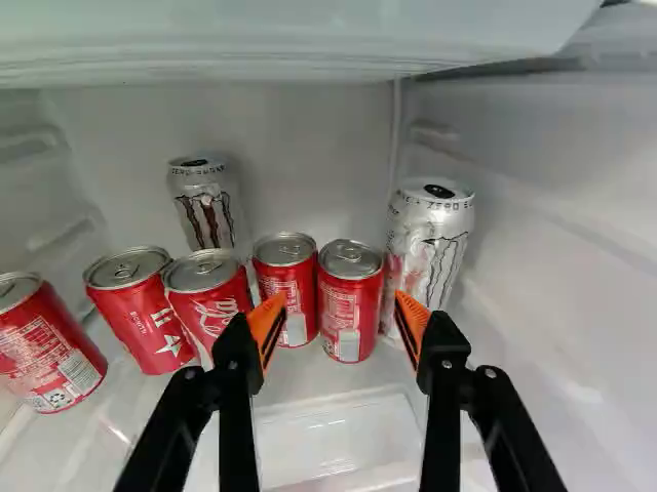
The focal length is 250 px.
Along the camera's viewing axis, the spot at [305, 203] is 13.1 inches out.
From the viewpoint of this photo, the spot at [481, 404] is 4.3 inches away.
The camera depth at the spot at [376, 171] is 13.0 inches.
The distance separating the spot at [376, 171] and the spot at [305, 203] is roughly 4.1 inches.
